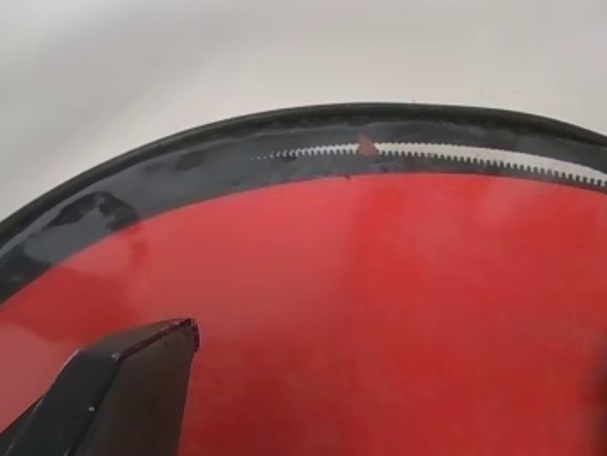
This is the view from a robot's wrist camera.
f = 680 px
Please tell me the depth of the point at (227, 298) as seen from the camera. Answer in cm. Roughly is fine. Around 13 centimetres
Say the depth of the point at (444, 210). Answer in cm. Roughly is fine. Around 13 centimetres
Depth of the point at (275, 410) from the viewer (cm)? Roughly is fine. Around 11 centimetres
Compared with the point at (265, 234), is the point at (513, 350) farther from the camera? No
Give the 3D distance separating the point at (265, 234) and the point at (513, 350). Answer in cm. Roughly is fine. Around 6 centimetres
